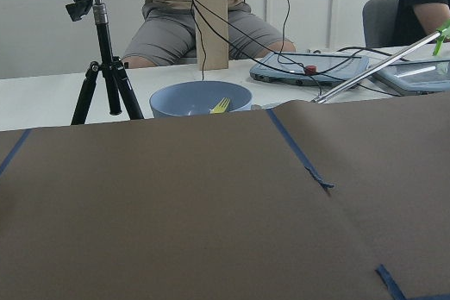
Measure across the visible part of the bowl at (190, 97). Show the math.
Physical size ≈ 19.5 cm
Edges: (150, 101), (251, 93)
Size in pixels = √((251 − 150)² + (101 − 93)²) = 101 px
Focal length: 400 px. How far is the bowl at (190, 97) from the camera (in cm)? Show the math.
Distance from the camera = focal length × physical size ÷ size in pixels = 400 × 19.5 ÷ 101 = 77.2 cm
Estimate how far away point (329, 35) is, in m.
2.62
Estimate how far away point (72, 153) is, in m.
0.57
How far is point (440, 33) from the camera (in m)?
1.16
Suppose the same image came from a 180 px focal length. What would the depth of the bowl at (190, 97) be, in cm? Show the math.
Distance from the camera = focal length × physical size ÷ size in pixels = 180 × 19.5 ÷ 101 = 34.8 cm
